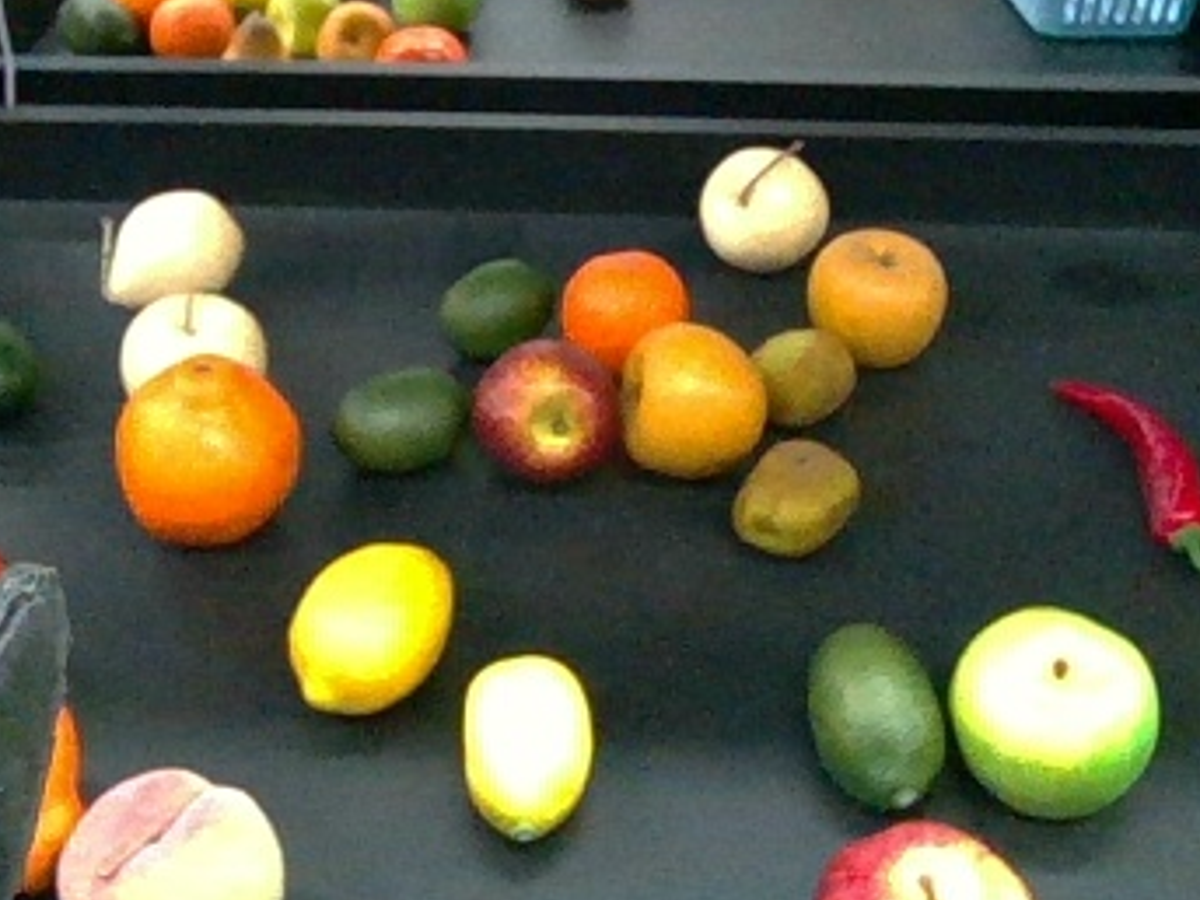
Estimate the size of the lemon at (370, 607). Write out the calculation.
True size ≈ 7.6 cm
Edge pixels: (370, 544), (370, 712)
Size in pixels = 712 - 544 = 168 px
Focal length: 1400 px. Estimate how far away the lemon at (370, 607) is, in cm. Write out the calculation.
Distance from the camera = focal length · true size / size in pixels = 1400 · 7.6 / 168 = 63.3 cm
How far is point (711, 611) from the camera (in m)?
0.70
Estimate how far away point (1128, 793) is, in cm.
59.4
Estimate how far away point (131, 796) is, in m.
0.53
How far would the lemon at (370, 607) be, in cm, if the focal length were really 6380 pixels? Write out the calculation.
Distance from the camera = focal length · true size / size in pixels = 6380 · 7.6 / 168 = 288.6 cm
